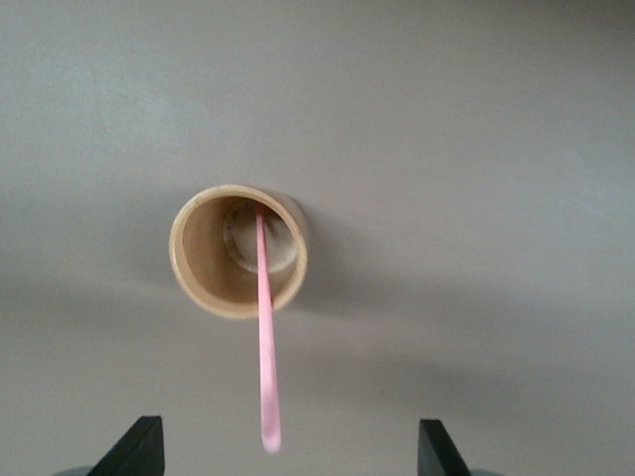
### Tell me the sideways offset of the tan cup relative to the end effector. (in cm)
left 7.0 cm

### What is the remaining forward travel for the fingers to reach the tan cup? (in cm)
~16.7 cm

